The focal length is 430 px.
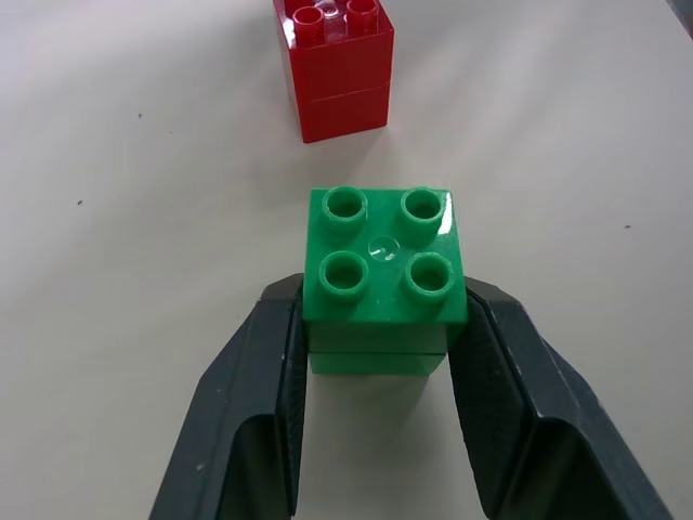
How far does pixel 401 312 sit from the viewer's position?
7.6 centimetres

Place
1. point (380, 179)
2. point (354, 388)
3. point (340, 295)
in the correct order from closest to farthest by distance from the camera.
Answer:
1. point (340, 295)
2. point (354, 388)
3. point (380, 179)

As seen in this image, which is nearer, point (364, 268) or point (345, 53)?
point (364, 268)

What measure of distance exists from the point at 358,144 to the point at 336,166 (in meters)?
0.013

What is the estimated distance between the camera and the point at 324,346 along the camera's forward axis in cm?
8.8

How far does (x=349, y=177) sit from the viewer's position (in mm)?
151

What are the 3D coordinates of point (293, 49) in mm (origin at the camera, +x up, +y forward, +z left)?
(64, 128, 16)

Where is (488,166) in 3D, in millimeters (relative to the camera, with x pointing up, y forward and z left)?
(33, 147, -49)

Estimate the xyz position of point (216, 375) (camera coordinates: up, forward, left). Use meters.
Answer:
(-0.017, 0.064, 0.020)

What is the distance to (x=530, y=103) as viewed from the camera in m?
0.160

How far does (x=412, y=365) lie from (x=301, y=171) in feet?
0.278

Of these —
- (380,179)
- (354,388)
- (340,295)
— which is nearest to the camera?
(340,295)

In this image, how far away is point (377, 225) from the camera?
8.4 centimetres

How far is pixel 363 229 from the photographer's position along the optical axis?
8.4 centimetres

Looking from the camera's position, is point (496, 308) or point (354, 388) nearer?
point (496, 308)

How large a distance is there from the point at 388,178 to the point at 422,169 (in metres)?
0.013

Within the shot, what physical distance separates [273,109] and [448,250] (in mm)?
113

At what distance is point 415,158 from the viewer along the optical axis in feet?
0.501

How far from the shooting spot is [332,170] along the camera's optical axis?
152 millimetres

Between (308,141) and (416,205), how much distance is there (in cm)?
8.5

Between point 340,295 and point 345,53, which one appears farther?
point 345,53

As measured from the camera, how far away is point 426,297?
7.4 centimetres
